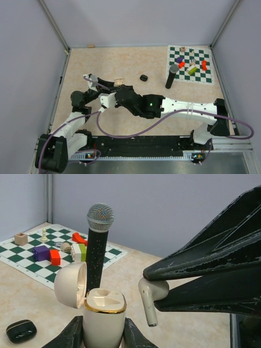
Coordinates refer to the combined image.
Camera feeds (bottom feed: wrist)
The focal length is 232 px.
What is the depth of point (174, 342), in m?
0.489
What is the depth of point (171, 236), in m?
0.806
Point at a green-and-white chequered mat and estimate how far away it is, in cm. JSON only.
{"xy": [5, 250], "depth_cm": 70.1}
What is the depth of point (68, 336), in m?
0.108
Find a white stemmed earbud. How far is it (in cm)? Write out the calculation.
Position in the image: (148, 303)
Edge pixels: (148, 324), (154, 282)
Size in pixels = √((154 - 148)² + (324 - 282)²) = 42 px
Actual size ≈ 2.5 cm
Depth = focal length · actual size / size in pixels = 232 · 2.5 / 42 = 13.8 cm
